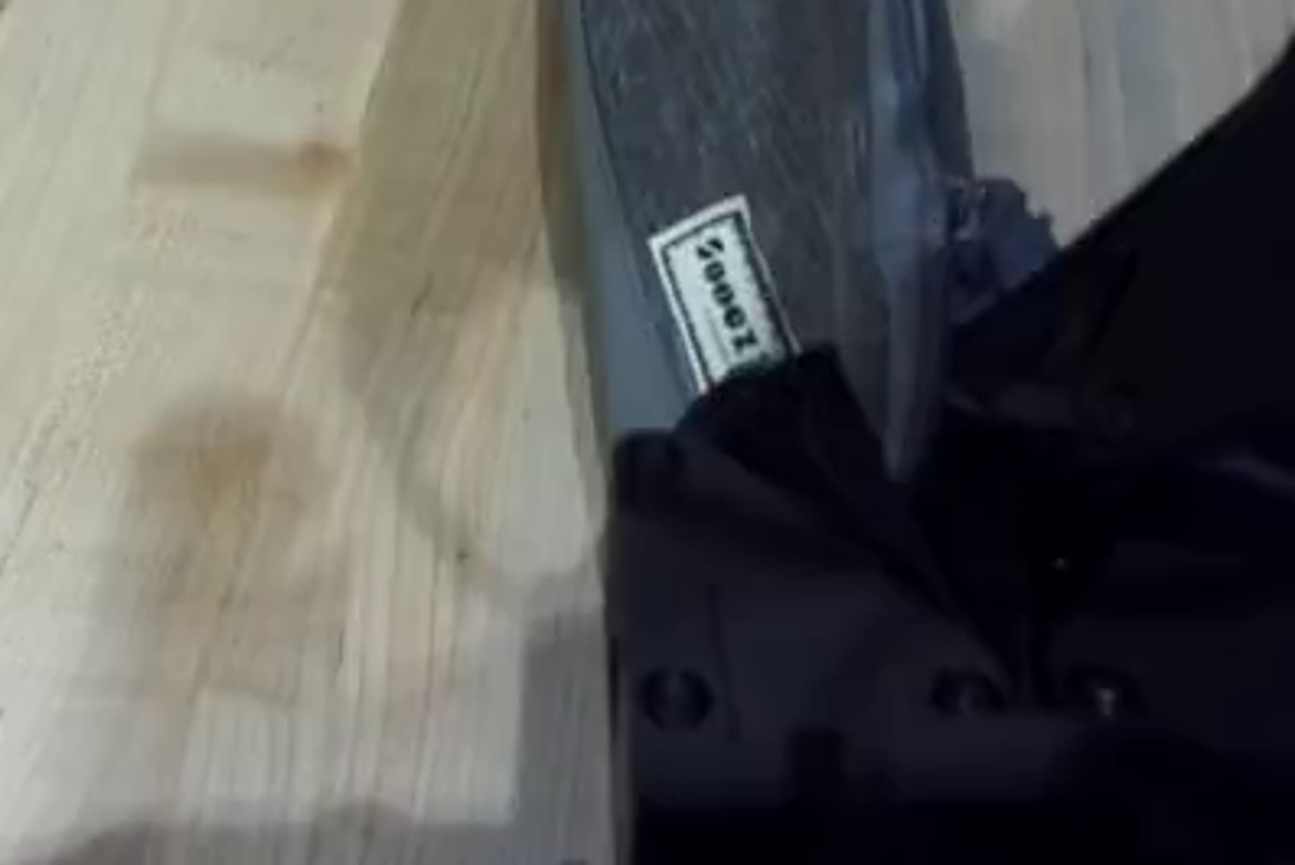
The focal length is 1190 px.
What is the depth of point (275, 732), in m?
0.213
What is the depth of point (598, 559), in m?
0.236
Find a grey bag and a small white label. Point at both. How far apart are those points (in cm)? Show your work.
Grey bag: at (771, 151), depth ≈ 21.6 cm
Small white label: at (712, 269), depth ≈ 21.9 cm
Gap in the image plane ≈ 2.4 cm
Depth gap = 21.9 − 21.6 = 0.3 cm
Distance = √(gap in the image plane² + depth gap²) = √(2.4² + 0.3²) = 2.4 cm
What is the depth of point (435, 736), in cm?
21.6
